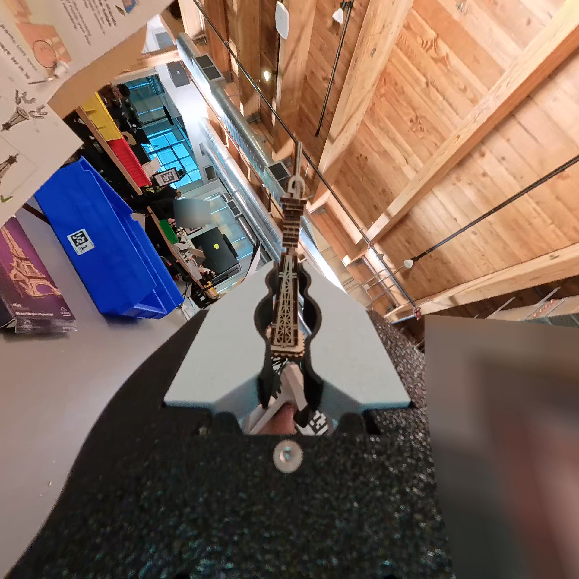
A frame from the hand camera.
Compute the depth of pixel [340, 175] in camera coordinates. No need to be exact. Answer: 3.9 m
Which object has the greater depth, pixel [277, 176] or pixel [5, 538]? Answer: Pixel [277, 176]
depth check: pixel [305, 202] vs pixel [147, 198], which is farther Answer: Pixel [147, 198]
